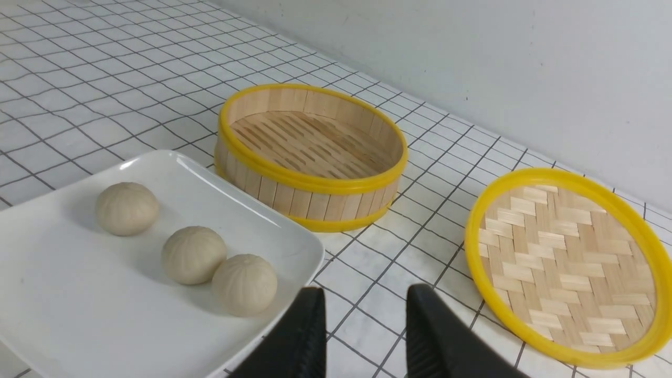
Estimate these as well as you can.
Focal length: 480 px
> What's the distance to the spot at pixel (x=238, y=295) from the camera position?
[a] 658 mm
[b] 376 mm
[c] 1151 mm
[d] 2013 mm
b
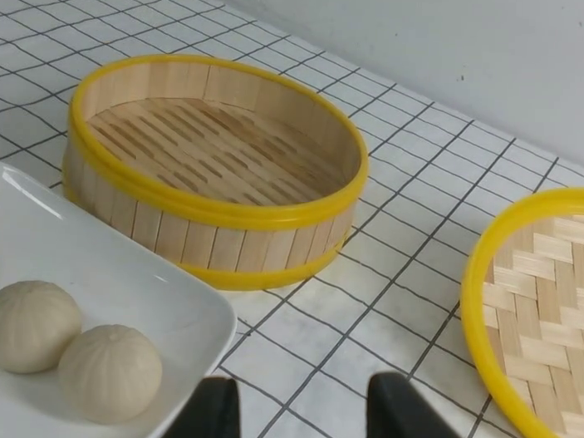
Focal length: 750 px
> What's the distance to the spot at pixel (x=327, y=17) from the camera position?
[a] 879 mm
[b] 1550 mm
a
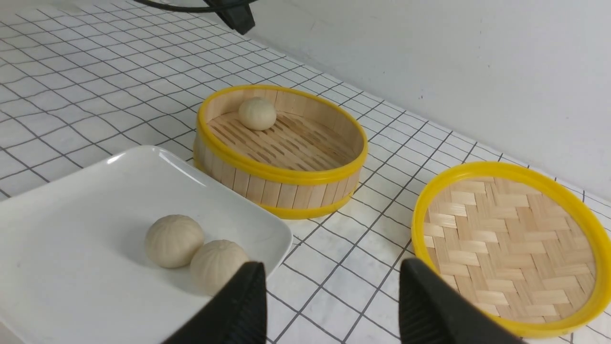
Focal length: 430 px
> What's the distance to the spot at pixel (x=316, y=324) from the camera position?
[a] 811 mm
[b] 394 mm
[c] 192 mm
b
